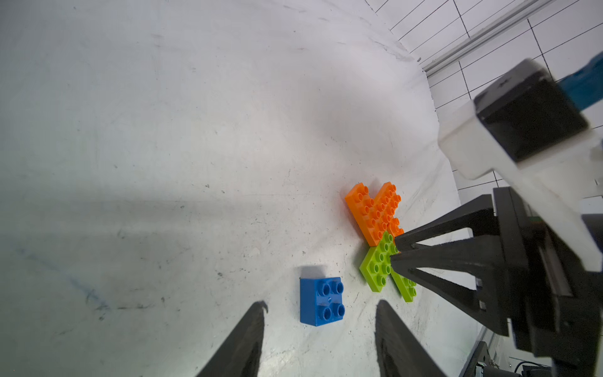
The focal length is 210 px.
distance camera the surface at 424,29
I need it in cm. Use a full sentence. In camera coordinates, the surface at 424,29 has a depth of 59.1 cm.
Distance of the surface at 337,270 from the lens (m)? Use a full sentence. The camera is separated from the surface at 337,270 by 0.215 m.
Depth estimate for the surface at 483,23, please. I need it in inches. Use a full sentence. Seen from the camera, the surface at 483,23 lies at a depth of 23.3 in.
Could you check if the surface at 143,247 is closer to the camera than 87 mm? No.
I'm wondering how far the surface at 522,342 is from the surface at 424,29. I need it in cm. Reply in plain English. Straight-line distance, the surface at 424,29 to the surface at 522,342: 71.5 cm.
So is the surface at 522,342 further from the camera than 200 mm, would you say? No.
